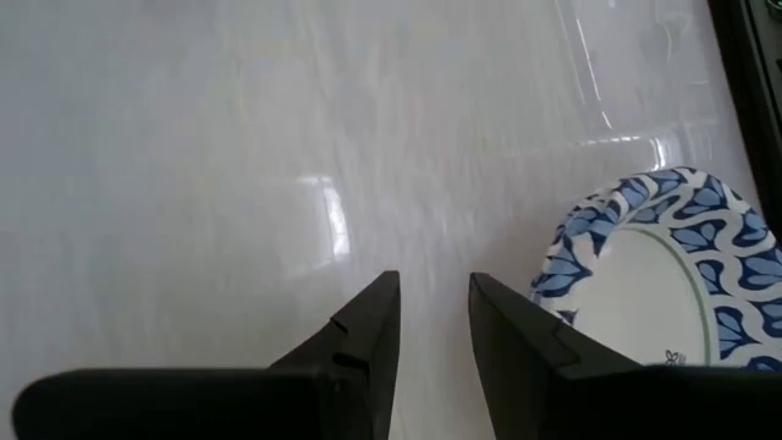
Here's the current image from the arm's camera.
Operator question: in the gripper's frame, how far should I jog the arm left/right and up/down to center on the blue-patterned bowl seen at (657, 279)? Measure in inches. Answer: right: 5.8, down: 2.3
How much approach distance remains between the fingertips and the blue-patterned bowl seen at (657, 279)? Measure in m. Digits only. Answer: 0.112
